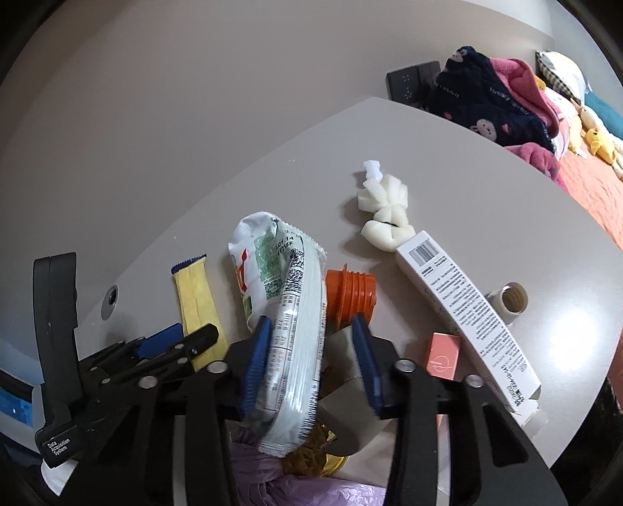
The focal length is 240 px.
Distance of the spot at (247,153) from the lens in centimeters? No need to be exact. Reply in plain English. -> I'd say 32 centimetres.
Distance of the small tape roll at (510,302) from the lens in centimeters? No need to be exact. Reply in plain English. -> I'd say 12 centimetres.
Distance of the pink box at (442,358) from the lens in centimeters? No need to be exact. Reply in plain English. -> I'd say 12 centimetres.
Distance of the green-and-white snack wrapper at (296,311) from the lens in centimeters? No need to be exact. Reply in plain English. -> I'd say 11 centimetres.
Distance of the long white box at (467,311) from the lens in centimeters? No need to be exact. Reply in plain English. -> I'd say 12 centimetres.
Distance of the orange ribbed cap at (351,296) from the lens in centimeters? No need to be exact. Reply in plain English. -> I'd say 14 centimetres.
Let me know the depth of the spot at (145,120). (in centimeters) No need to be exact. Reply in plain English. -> Somewhere near 20 centimetres.
